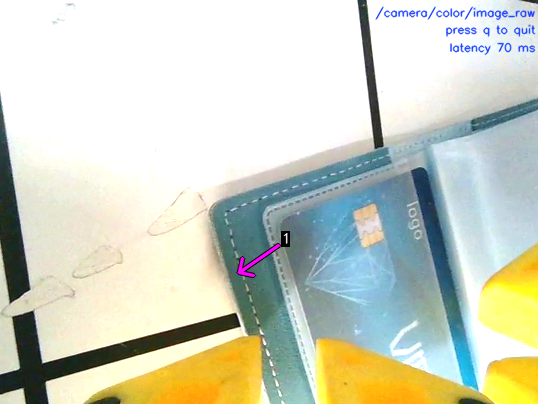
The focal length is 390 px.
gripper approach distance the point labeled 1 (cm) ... 1
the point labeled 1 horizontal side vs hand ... left
